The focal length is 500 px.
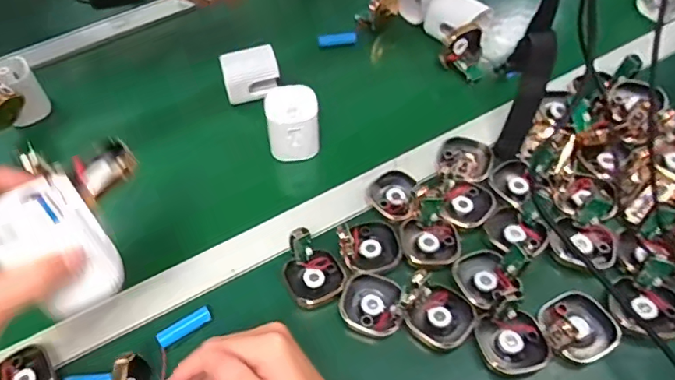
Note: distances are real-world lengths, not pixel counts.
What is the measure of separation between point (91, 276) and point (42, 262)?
4.8 cm

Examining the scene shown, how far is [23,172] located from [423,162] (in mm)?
395

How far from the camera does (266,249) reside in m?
0.489

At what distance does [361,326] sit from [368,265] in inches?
2.57

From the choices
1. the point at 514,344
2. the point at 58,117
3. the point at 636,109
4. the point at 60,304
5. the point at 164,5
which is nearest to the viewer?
the point at 60,304

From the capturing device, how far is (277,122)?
0.531 m

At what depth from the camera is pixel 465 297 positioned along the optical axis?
45.4 centimetres

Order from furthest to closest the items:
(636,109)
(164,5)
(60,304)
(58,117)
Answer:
(164,5)
(58,117)
(636,109)
(60,304)

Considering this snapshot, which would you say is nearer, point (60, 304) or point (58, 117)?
point (60, 304)

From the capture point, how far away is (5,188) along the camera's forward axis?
0.281 meters

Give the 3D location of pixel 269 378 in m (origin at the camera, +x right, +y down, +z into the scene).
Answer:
(-0.043, 0.119, 0.310)

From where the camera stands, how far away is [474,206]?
1.706 ft

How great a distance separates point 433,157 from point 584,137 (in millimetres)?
151

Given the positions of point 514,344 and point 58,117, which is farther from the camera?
point 58,117

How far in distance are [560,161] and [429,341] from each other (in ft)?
0.752

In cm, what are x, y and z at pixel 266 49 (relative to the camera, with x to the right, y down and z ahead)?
(-8.5, -16.8, 60.0)

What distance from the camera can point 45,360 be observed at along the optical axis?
1.321ft

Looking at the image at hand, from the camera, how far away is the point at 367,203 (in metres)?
0.517

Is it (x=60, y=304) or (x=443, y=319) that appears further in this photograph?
(x=443, y=319)

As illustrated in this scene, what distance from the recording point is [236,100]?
24.08 inches

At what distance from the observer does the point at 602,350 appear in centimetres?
43.8

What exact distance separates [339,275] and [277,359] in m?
0.162

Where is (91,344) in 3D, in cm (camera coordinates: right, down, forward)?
(-22.4, 14.1, 43.2)
